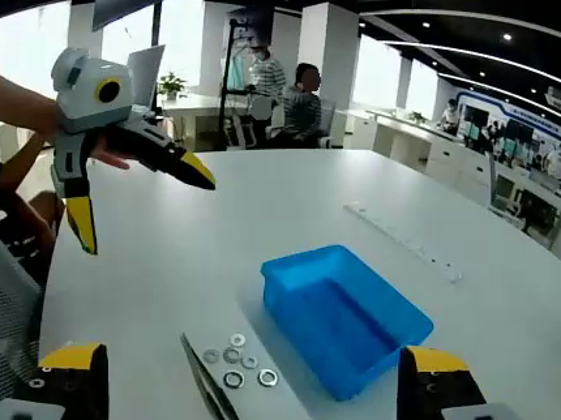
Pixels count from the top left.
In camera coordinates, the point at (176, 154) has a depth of 27 cm.
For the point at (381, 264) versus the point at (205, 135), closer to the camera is the point at (381, 264).
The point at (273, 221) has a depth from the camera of 49 cm.
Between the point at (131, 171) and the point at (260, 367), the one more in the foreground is the point at (260, 367).
